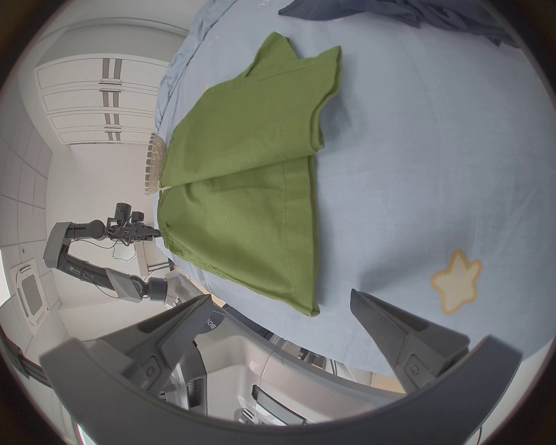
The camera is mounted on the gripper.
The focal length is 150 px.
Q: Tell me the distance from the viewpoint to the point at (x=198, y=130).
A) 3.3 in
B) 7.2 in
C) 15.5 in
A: B
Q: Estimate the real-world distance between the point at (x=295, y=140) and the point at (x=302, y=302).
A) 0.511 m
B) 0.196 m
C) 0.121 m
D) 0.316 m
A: C
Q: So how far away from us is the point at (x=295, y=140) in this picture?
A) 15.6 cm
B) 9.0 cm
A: B
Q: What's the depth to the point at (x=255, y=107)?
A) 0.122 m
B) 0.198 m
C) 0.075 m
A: A
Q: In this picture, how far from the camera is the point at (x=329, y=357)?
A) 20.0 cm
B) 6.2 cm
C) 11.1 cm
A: C
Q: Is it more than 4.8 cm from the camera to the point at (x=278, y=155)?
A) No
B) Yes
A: B
